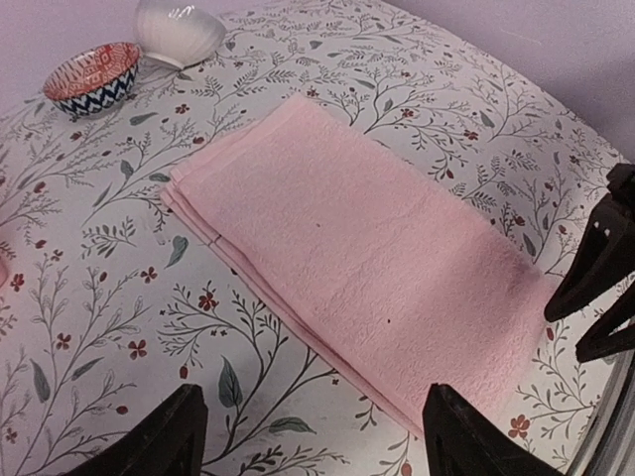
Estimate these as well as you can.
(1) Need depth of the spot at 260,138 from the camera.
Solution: 290 mm
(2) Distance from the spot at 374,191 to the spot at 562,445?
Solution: 249 mm
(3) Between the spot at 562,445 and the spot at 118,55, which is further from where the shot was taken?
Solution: the spot at 118,55
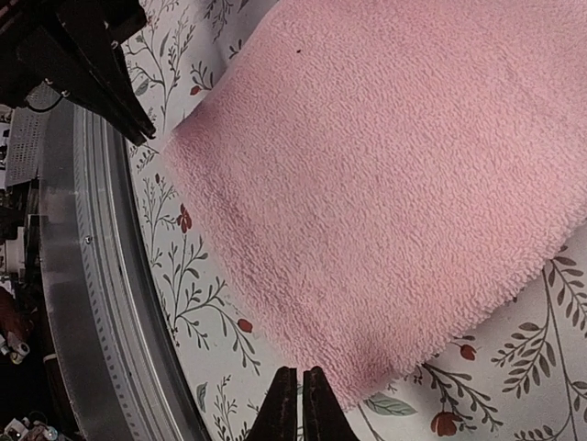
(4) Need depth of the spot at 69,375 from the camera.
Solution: 449 mm
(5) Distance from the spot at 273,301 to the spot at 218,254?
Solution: 37 mm
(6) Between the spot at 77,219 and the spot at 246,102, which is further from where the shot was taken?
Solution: the spot at 77,219
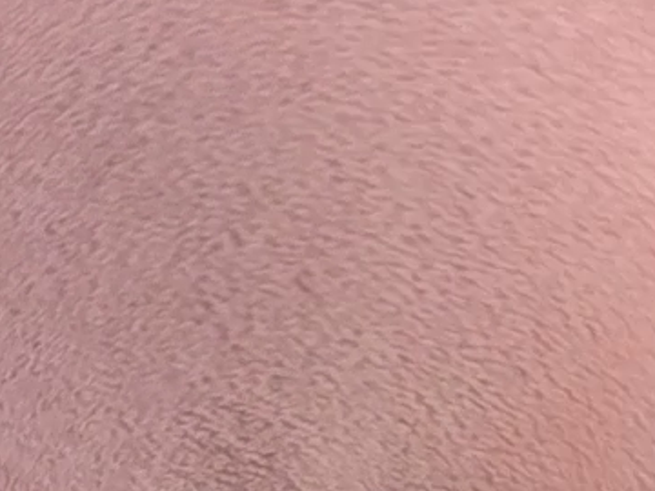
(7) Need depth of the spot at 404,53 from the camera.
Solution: 82 mm
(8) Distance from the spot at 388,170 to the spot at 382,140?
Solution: 4 mm
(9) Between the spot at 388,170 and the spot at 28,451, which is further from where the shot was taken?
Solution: the spot at 28,451
